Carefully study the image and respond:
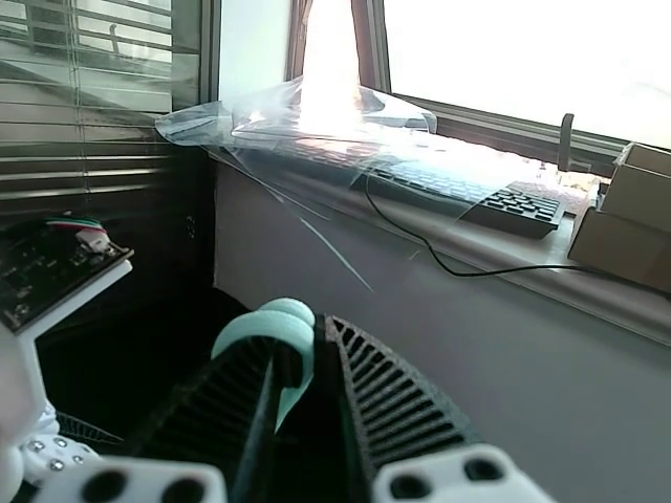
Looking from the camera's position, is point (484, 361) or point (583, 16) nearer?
point (484, 361)

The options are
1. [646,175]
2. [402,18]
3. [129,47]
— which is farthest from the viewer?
[402,18]

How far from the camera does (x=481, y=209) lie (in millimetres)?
499

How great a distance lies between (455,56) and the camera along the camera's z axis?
0.85 m

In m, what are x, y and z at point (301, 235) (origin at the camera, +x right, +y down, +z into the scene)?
(-0.041, -0.012, 0.620)

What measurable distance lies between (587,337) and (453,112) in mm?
550

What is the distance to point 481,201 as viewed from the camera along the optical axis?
0.51 metres

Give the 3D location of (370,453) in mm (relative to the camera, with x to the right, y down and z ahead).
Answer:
(7, 36, 83)

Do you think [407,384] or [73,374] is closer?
[407,384]

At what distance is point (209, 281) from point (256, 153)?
1.047 feet

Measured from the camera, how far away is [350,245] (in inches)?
22.45

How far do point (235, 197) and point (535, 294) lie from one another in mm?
423

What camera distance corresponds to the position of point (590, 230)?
41.9 centimetres

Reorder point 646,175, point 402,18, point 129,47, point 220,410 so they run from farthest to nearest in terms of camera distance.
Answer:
point 402,18 → point 129,47 → point 646,175 → point 220,410

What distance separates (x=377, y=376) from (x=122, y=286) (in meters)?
0.68

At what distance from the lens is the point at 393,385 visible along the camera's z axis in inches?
3.99

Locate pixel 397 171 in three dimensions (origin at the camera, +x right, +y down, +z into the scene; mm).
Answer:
(75, -85, 549)

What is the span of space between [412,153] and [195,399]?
0.55 metres

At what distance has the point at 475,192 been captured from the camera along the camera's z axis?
52.5 cm

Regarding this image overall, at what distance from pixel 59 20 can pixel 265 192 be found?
29.9 centimetres

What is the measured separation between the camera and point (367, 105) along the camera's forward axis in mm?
680

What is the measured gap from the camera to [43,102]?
54.6cm

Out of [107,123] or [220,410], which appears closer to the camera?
[220,410]
